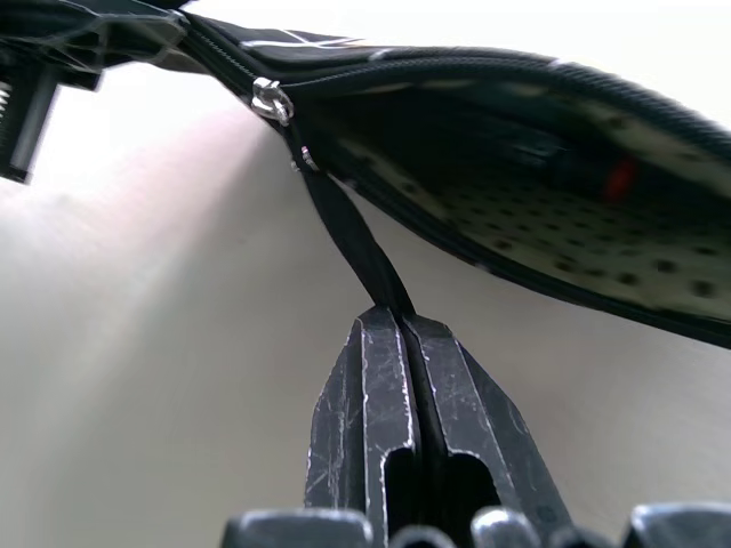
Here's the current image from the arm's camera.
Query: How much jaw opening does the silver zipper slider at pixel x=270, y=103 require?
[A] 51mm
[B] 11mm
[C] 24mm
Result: [B]
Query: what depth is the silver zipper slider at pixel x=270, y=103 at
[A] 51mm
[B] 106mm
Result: [B]
